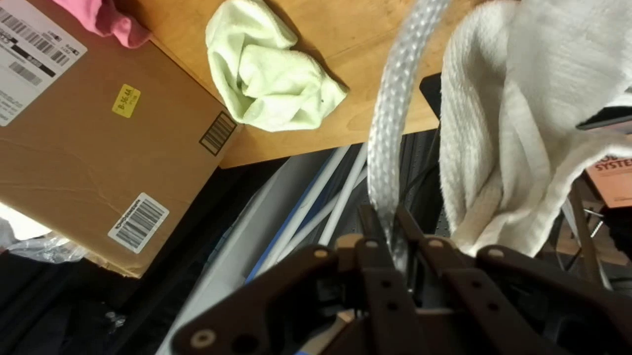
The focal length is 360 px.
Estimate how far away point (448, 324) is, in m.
0.09
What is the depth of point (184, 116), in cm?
59.3
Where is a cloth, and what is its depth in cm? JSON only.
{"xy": [279, 92], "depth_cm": 46.9}
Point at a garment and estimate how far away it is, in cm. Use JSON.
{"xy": [104, 21], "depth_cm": 47.6}
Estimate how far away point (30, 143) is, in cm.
45.7
